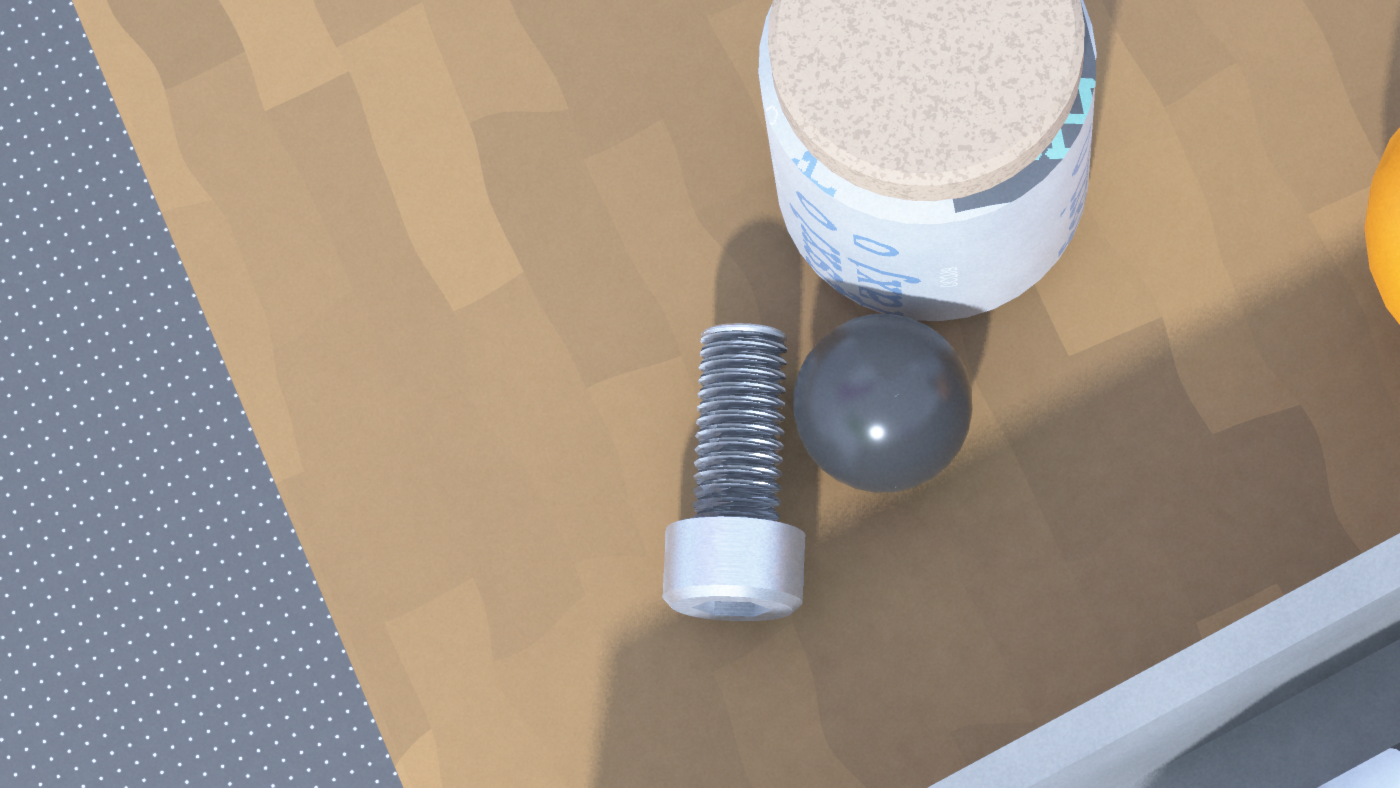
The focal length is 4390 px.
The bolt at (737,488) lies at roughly 97 centimeters from the camera.
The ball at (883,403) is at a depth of 95 centimeters.
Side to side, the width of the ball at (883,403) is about 4 centimeters.
